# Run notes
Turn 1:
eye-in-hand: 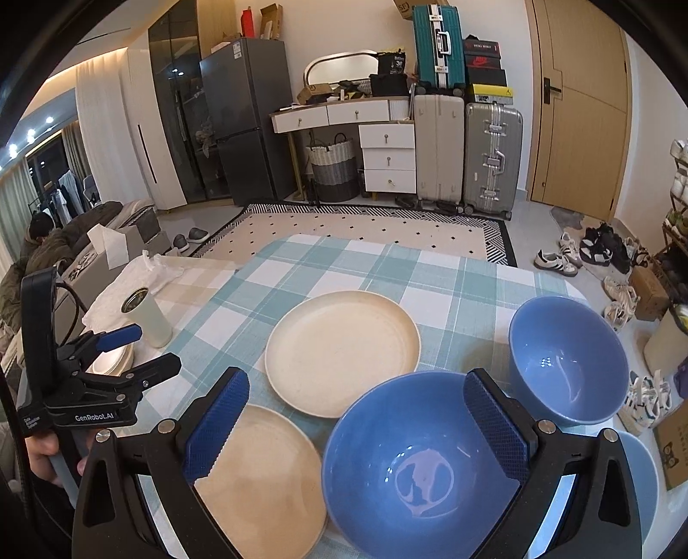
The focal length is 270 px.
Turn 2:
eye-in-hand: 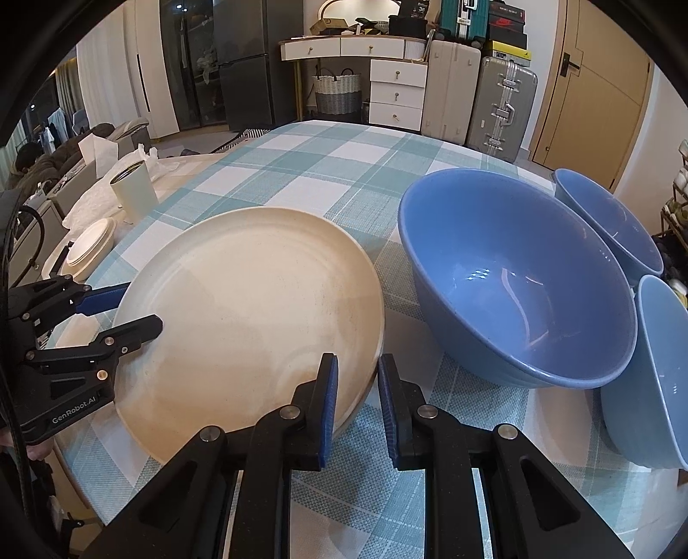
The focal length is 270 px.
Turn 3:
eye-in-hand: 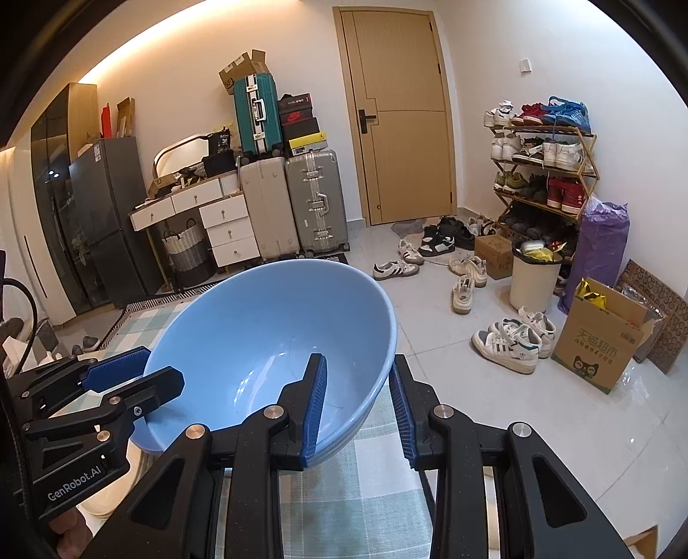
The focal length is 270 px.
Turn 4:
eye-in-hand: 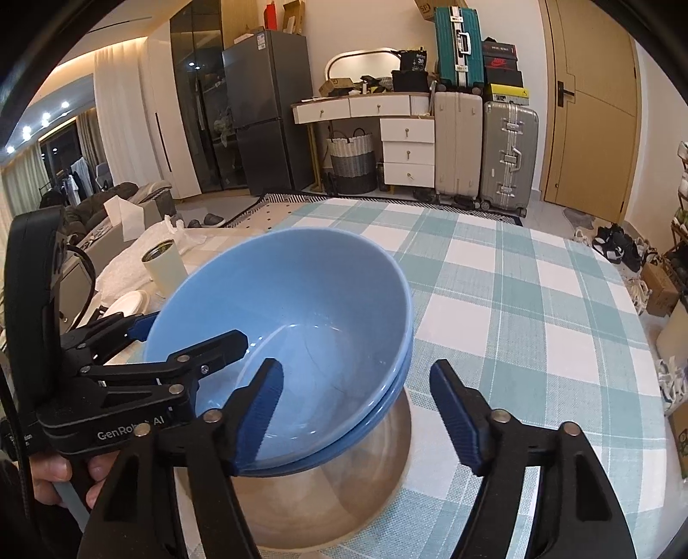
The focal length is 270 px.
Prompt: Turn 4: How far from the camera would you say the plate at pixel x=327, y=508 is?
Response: 15.5 centimeters

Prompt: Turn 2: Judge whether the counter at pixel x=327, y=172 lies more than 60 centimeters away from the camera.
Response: nope

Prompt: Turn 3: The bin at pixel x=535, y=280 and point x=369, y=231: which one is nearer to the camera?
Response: the bin at pixel x=535, y=280

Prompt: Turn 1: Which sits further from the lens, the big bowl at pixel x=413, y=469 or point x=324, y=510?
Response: the big bowl at pixel x=413, y=469

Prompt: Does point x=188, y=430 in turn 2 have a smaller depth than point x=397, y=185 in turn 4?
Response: yep

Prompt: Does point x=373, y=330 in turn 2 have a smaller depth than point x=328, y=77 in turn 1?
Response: yep

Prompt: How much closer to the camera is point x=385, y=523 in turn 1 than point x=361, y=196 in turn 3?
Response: 236.3 centimeters

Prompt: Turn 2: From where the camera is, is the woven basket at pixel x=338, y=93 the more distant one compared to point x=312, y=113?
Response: nope

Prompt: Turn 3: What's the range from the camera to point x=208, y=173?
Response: 168.9 centimeters

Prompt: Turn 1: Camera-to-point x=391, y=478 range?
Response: 23.1 centimeters

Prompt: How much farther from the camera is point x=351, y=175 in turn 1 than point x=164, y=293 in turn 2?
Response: 184.2 centimeters

